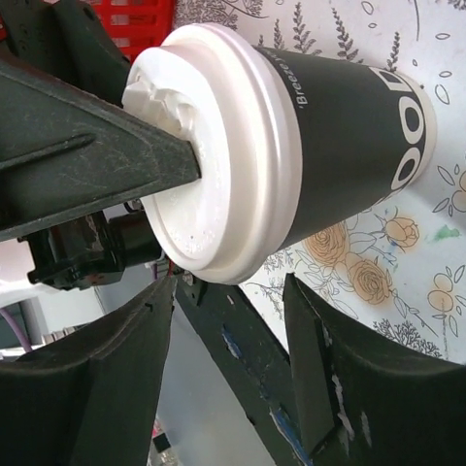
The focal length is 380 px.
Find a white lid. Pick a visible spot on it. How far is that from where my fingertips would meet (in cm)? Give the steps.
Where the fingertips would meet: at (227, 286), depth: about 14.9 cm
White lid: at (206, 87), depth: about 10.4 cm
Forward = object depth - fingertip depth = 10.4 - 14.9 = -4.5 cm
Right of the fingertips: about -0.6 cm
Down from the fingertips: about -6.0 cm
Straight-line distance = sqrt(forward^2 + right^2 + down^2) = sqrt((-4.5)^2 + (-0.6)^2 + (-6.0)^2) = 7.5 cm
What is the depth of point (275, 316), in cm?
31.4
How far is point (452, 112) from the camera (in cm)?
16.4
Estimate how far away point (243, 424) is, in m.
0.416
